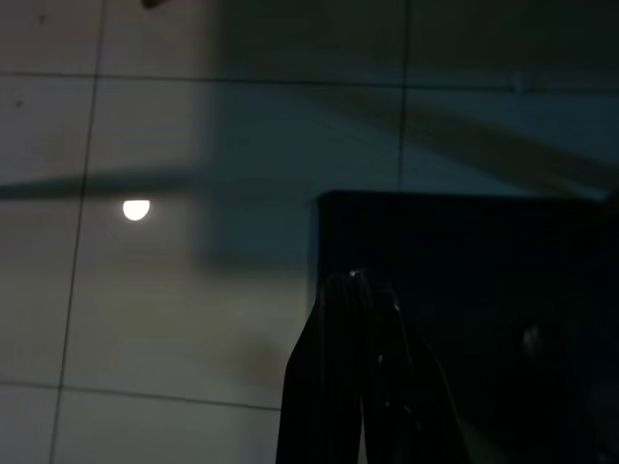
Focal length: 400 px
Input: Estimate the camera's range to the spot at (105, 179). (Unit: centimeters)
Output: 74.0
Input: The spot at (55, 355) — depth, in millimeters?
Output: 715
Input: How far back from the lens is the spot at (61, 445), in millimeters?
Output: 701
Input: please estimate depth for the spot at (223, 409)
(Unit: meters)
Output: 0.678
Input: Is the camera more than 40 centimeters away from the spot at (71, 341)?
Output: yep
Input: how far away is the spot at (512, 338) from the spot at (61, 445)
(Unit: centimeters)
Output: 80.4
